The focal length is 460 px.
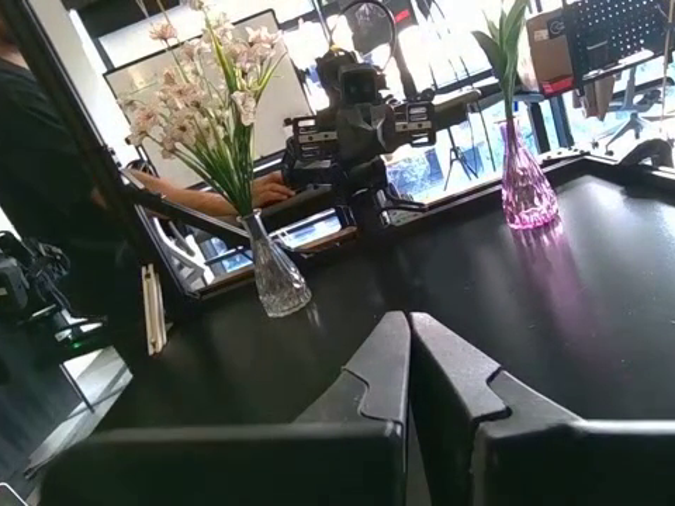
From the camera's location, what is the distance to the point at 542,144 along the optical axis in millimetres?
2601

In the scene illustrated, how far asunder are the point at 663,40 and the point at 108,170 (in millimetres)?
2463

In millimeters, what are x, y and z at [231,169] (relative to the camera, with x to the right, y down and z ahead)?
(-130, -104, 577)

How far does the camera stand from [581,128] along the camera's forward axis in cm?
345.1

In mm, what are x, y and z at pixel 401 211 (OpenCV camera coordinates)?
(113, -72, 791)

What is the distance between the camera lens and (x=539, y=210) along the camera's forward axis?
0.582 metres

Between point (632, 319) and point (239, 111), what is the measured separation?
0.462 metres

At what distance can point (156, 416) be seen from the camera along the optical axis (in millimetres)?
513

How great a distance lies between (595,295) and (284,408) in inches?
12.02

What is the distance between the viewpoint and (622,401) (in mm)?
284

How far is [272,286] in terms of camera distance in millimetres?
641

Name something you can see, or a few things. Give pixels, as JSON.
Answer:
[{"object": "clear vase", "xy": [276, 274]}]

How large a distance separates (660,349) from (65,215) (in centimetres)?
93.8

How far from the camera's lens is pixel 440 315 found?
47.7 centimetres

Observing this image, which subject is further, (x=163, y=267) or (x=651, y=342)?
(x=163, y=267)

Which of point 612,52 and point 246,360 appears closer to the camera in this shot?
point 246,360

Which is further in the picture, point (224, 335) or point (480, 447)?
point (224, 335)

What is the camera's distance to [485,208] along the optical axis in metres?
0.734
